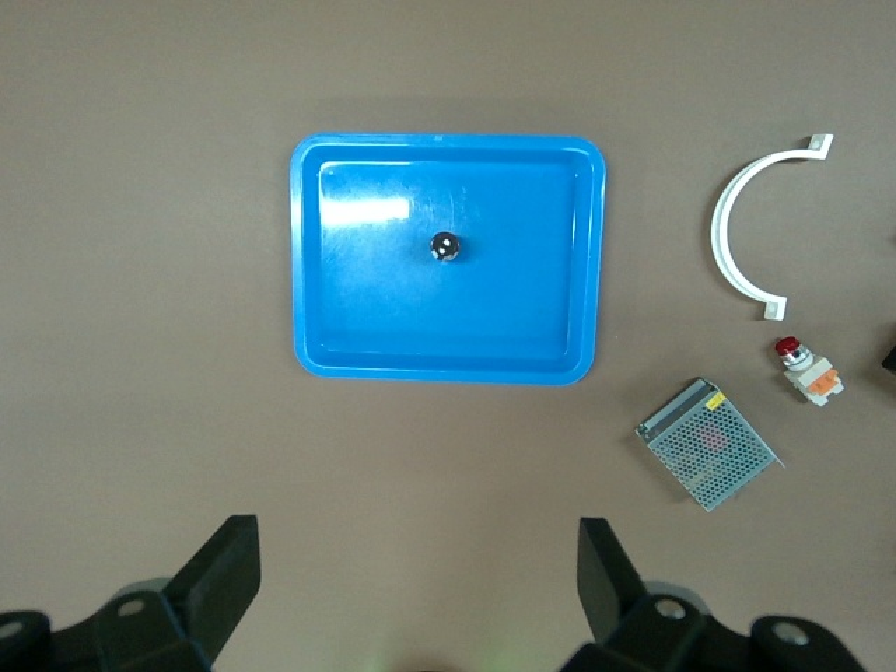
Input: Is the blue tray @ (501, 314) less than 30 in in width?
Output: yes
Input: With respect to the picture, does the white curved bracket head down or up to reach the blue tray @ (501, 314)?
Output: down
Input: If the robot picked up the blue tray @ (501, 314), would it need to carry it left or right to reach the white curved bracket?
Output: right
